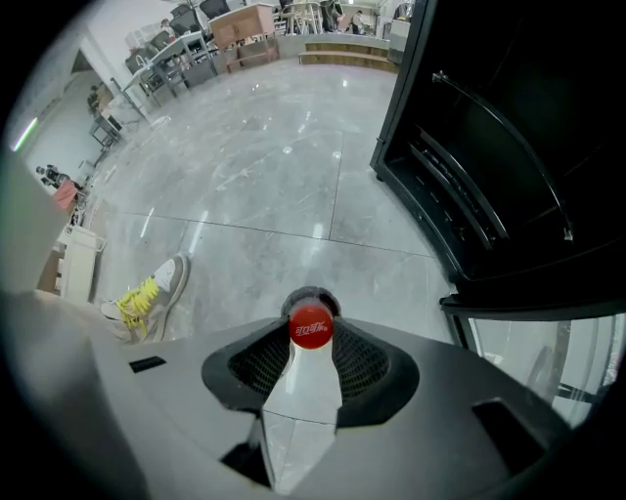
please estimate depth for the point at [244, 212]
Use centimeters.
around 34.6 cm
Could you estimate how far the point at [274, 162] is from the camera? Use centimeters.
around 39.1 cm
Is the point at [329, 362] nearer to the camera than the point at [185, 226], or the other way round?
the point at [329, 362]
